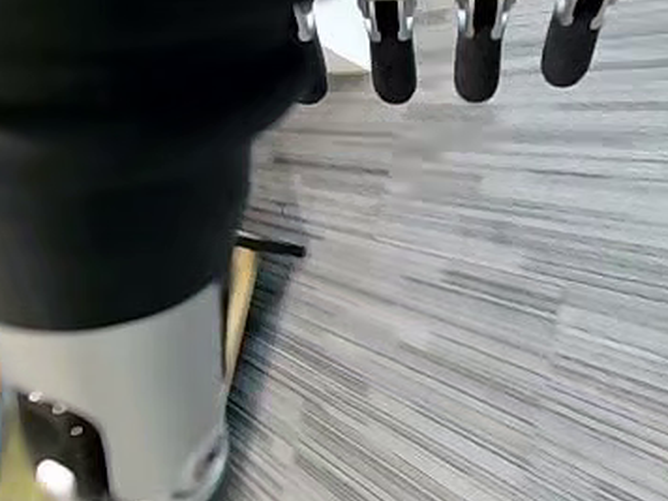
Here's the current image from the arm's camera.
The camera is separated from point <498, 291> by 0.77 meters.
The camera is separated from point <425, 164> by 0.90 meters.
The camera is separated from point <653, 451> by 0.60 meters.
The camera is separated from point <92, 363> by 0.06 meters.
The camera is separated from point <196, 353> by 0.07 meters.
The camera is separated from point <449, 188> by 0.86 meters.
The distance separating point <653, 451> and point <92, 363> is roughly 0.67 meters.
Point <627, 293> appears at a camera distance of 0.64 meters.
